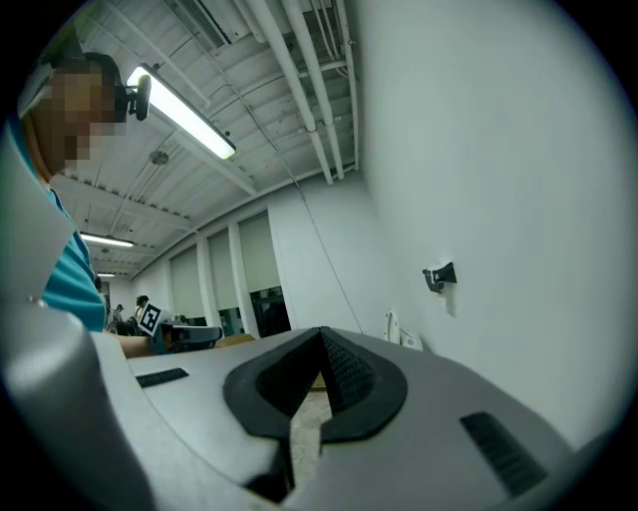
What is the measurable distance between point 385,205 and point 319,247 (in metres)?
0.992

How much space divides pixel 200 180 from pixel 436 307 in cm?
306.1

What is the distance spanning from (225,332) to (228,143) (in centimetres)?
315.6

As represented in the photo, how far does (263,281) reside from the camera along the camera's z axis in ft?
7.775

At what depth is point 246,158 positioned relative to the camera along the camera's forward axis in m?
1.679

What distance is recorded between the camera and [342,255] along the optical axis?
195.7 centimetres

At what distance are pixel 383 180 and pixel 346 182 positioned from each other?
89.9 centimetres

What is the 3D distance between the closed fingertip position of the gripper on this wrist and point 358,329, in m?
1.977

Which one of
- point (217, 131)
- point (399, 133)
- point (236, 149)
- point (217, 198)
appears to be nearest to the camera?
point (399, 133)

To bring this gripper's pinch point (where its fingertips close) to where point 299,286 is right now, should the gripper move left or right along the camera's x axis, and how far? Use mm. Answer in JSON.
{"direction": "left", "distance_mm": 289}

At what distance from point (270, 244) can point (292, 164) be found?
4.225 ft

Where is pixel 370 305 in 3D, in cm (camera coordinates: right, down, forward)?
(61.9, 65.4, 179.7)

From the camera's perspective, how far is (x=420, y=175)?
0.692m

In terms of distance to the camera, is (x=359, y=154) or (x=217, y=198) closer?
(x=359, y=154)

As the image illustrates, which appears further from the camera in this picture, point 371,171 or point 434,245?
point 371,171

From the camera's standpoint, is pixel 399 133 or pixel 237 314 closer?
pixel 399 133

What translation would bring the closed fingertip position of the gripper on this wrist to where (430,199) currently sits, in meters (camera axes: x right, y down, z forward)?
(0.589, -0.346, 0.572)

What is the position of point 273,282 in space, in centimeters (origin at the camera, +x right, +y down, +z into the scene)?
(-75.7, 46.3, 232.6)

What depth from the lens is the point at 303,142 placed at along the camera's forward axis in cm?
167.7

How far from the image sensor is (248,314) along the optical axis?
227.4 cm

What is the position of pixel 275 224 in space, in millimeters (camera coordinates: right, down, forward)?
(-701, -460, 2249)

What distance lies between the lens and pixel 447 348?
2.446ft

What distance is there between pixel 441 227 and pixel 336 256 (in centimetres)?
139.6

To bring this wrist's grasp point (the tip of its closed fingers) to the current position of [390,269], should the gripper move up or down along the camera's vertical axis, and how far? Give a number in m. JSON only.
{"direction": "down", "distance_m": 0.149}

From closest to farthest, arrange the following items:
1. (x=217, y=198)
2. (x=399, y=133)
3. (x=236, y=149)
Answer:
(x=399, y=133)
(x=236, y=149)
(x=217, y=198)

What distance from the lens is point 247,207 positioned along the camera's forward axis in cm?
242.7

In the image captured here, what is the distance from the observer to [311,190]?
85.90 inches
